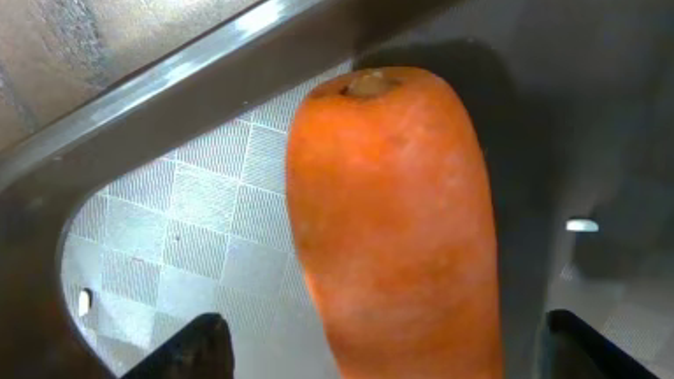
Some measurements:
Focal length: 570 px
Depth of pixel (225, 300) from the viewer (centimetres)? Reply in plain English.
The range from the camera to pixel (225, 300) is 12 centimetres.
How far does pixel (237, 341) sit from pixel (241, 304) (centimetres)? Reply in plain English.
The real-world distance between pixel (241, 304) and pixel (237, 341) is approximately 1 centimetre.
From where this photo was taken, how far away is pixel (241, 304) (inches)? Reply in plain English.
Pixel (241, 304) appears at a camera distance of 5 inches.
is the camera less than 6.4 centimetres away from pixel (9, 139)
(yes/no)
no
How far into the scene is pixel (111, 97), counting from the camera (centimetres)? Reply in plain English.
Seen from the camera, pixel (111, 97) lies at a depth of 10 centimetres.
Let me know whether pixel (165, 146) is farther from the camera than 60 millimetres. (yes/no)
yes
